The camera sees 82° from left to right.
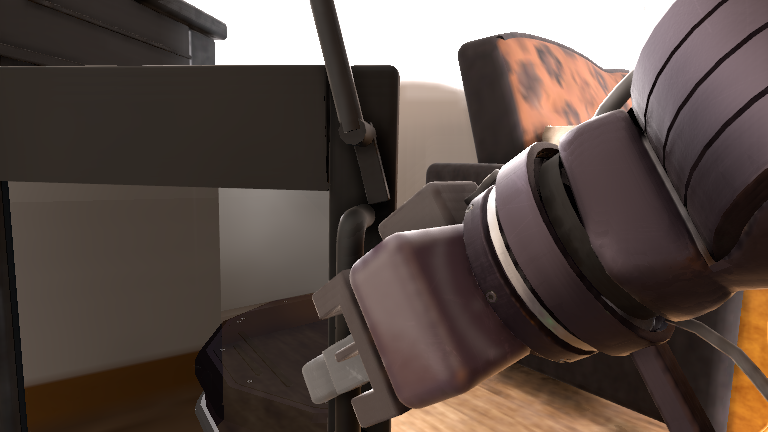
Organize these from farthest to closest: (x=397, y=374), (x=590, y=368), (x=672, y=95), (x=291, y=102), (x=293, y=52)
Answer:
(x=293, y=52), (x=590, y=368), (x=291, y=102), (x=397, y=374), (x=672, y=95)

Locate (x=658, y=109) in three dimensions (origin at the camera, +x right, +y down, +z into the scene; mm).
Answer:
(69, -27, 110)

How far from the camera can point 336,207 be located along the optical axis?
0.848ft

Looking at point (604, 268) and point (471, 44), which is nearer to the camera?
point (604, 268)

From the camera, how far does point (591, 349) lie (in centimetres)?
13.1

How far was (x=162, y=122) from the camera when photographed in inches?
10.48

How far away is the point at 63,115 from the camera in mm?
274

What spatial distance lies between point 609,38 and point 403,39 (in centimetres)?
177.6

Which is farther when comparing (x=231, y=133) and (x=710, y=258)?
(x=231, y=133)

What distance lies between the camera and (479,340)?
121mm

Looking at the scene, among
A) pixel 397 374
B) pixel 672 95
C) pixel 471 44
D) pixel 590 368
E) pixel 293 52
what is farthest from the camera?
pixel 293 52

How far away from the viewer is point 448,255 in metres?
0.133

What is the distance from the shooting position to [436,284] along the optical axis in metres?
0.123

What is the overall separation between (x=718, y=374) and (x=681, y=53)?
88.5cm

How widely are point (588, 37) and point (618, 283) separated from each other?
290.6 centimetres

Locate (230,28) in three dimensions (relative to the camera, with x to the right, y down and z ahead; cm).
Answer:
(-43.1, -52.6, 123.4)

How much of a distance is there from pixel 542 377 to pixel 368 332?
3.802ft

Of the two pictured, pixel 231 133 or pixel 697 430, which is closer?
pixel 697 430

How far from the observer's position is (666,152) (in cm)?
10.9

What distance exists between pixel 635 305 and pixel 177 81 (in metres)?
0.261

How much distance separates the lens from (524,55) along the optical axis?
1.235m

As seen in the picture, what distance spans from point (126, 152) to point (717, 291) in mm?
296

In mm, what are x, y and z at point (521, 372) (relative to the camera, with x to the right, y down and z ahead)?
(366, 416, 1171)
